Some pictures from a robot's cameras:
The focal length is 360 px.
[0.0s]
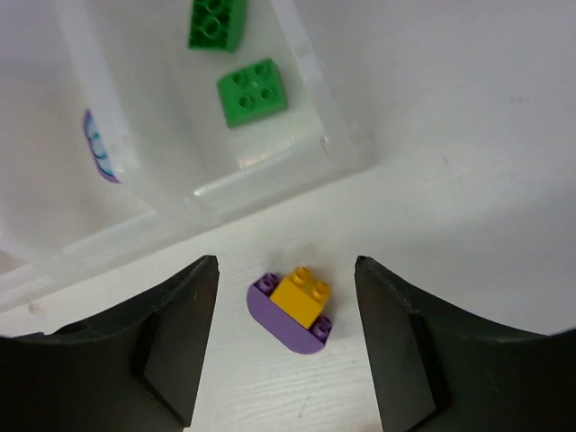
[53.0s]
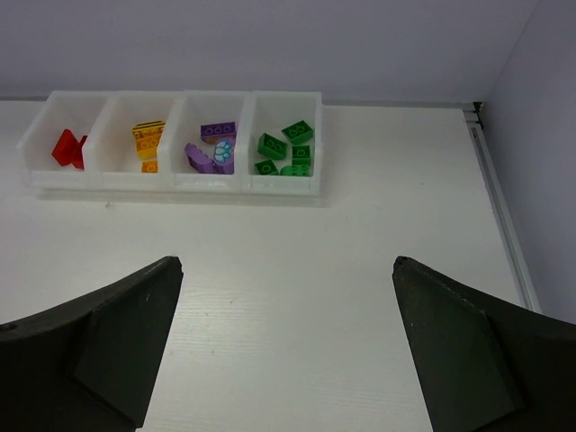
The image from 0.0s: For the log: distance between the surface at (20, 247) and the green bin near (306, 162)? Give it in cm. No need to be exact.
21

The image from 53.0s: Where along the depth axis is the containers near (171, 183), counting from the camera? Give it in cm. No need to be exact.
55

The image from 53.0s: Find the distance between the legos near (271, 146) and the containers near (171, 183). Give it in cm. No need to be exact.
18

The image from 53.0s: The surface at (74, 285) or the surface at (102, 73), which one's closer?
surface at (74, 285)

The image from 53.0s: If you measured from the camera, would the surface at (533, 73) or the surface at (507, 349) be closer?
surface at (507, 349)

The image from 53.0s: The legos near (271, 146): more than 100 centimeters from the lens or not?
Nope

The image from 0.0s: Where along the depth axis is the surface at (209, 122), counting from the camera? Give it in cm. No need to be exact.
27

